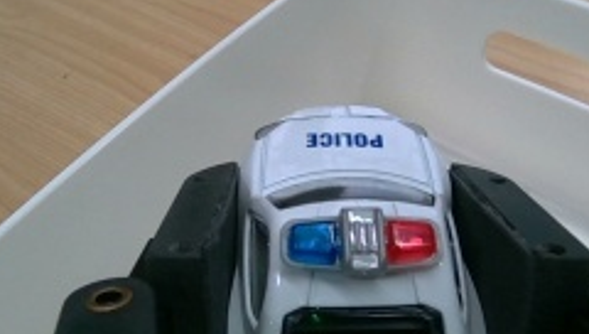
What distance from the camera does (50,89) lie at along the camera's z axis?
0.321 meters

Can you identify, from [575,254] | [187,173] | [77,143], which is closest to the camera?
[575,254]

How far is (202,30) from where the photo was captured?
1.132 ft

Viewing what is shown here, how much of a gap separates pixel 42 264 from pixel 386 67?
0.172 meters

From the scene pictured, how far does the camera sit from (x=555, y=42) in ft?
0.668

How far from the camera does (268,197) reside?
0.279 ft

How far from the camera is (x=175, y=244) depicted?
0.074 m

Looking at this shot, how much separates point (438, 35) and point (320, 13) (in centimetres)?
5.4

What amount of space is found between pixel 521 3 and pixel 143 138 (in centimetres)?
14.9

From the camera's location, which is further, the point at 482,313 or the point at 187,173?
the point at 187,173

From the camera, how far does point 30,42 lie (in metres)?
0.350

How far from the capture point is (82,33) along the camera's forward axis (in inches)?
13.86

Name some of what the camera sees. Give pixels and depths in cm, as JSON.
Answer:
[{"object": "toy police car", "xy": [357, 278], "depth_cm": 7.8}]

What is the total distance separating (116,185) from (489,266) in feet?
0.422

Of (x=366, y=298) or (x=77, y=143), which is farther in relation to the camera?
(x=77, y=143)

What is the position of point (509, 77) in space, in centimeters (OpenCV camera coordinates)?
(9.1, -3.8, 22.5)

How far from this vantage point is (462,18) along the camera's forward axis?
221 millimetres

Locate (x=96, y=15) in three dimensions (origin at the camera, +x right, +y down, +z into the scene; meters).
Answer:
(-0.134, -0.102, 0.363)
